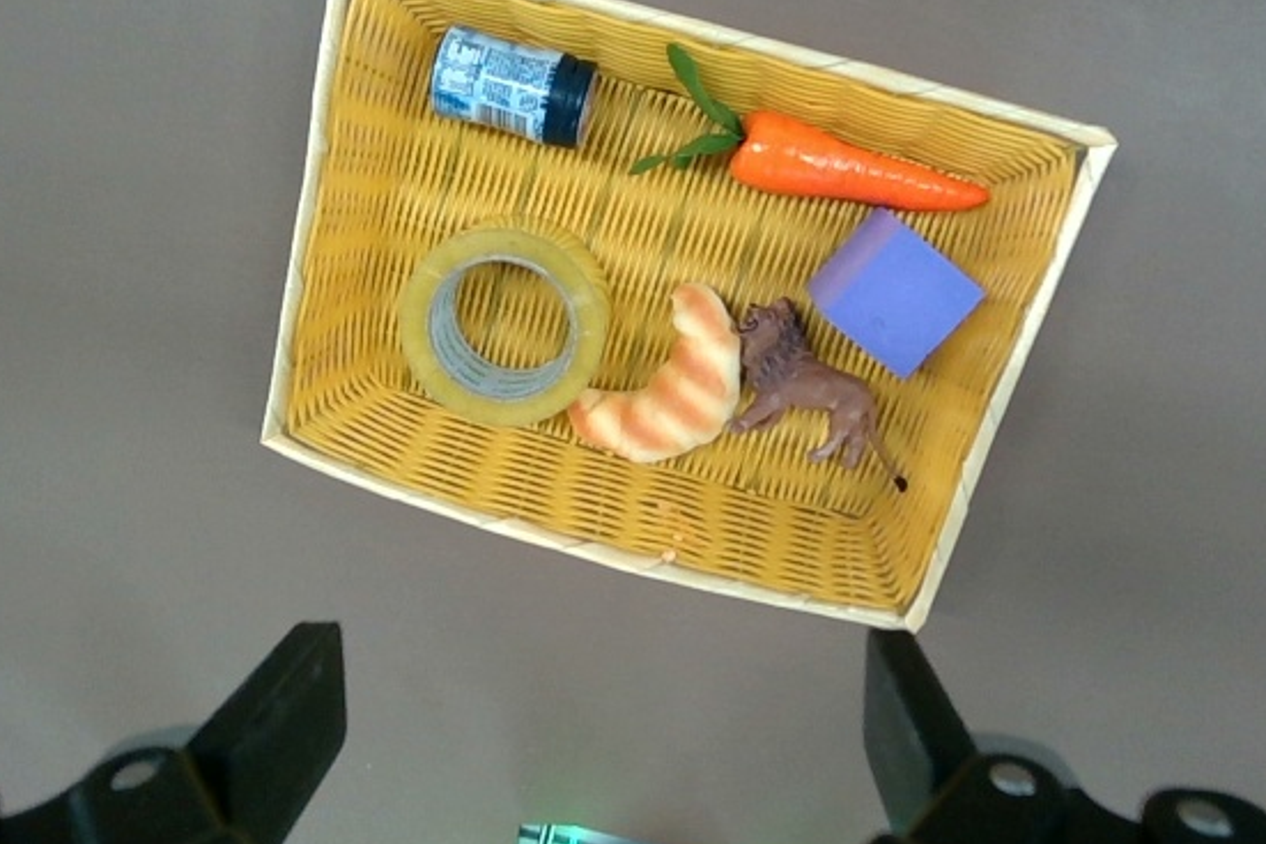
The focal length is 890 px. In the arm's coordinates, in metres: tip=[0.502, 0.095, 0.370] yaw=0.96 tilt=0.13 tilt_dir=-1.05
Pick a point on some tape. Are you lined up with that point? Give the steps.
Tape: pixel (485, 392)
Where the gripper would land: (682, 282)
Error right in the image ≈ -0.111 m
Error up in the image ≈ -0.057 m
Image right, in the arm's axes = (cos(yaw), sin(yaw)) = (cos(0.96), sin(0.96)) = (0.574, 0.819)
Image up, in the arm's axes = (-sin(yaw), cos(yaw)) = (-0.819, 0.574)
Move = error right · image right + error up · image up = -0.111 · (0.574, 0.819) + (-0.057) · (-0.819, 0.574) = (-0.017, -0.124) m
Target = tip + move = (0.502, 0.095) + (-0.017, -0.124) = (0.485, -0.029) m
Distance to move = √((-0.017)² + (-0.124)²) = 0.125 m
Lined up (within 0.02 m)? 0.125 ≥ 0.02, so no
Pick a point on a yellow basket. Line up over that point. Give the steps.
Yellow basket: pixel (745, 518)
Where the gripper would land: (682, 282)
Error right in the image ≈ 0.038 m
Error up in the image ≈ -0.140 m
Image right, in the arm's axes = (cos(yaw), sin(yaw)) = (cos(0.96), sin(0.96)) = (0.574, 0.819)
Image up, in the arm's axes = (-sin(yaw), cos(yaw)) = (-0.819, 0.574)
Move = error right · image right + error up · image up = 0.038 · (0.574, 0.819) + (-0.140) · (-0.819, 0.574) = (0.136, -0.049) m
Target = tip + move = (0.502, 0.095) + (0.136, -0.049) = (0.638, 0.046) m
Distance to move = √(0.136² + (-0.049)²) = 0.145 m
Lined up before moving (within 0.02 m)? 0.145 ≥ 0.02, so no
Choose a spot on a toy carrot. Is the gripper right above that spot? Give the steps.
Toy carrot: pixel (786, 155)
Where the gripper would land: (682, 282)
Error right in the image ≈ 0.056 m
Error up in the image ≈ 0.073 m
Image right, in the arm's axes = (cos(yaw), sin(yaw)) = (cos(0.96), sin(0.96)) = (0.574, 0.819)
Image up, in the arm's axes = (-sin(yaw), cos(yaw)) = (-0.819, 0.574)
Move = error right · image right + error up · image up = 0.056 · (0.574, 0.819) + 0.073 · (-0.819, 0.574) = (-0.028, 0.088) m
Target = tip + move = (0.502, 0.095) + (-0.028, 0.088) = (0.474, 0.183) m
Distance to move = √((-0.028)² + 0.088²) = 0.092 m
Lined up (within 0.02 m)? 0.092 ≥ 0.02, so no
